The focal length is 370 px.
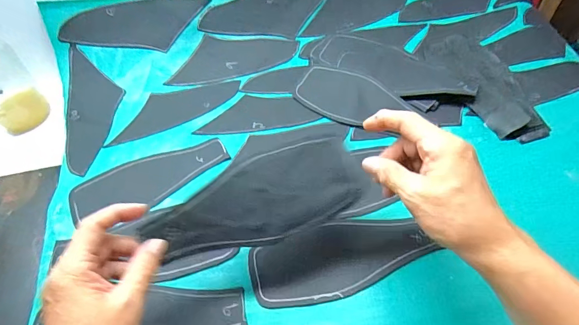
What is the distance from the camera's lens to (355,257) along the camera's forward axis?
0.380 m

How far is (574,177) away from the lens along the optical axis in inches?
16.36

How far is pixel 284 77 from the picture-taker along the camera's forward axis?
54.6 cm

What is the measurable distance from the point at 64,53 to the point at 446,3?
23.41 inches

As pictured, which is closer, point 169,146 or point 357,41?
point 169,146

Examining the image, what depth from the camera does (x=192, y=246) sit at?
1.063ft

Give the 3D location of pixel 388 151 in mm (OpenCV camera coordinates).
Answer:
(89, -10, 333)

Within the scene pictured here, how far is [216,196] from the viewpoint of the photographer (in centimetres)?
32.9

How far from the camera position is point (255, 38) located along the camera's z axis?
57.1 centimetres

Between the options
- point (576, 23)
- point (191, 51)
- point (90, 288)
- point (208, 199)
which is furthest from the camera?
point (576, 23)

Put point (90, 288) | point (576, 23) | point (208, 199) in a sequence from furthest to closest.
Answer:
point (576, 23), point (208, 199), point (90, 288)

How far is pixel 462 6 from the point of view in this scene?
0.614 meters

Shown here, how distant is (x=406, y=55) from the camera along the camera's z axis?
0.541m

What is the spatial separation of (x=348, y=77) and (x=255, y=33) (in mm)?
168

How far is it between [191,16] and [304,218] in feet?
1.201

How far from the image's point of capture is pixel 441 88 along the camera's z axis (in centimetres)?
49.0

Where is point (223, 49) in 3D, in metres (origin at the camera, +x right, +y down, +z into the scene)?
(-0.100, -0.170, 0.557)

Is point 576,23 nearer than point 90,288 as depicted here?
No

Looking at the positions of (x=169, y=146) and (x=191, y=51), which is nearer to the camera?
(x=169, y=146)

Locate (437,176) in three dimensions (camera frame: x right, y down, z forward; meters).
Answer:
(0.109, 0.010, 0.272)

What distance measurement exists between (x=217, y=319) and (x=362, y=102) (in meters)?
0.316

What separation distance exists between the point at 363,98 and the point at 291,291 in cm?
26.7

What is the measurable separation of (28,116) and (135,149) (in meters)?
0.151
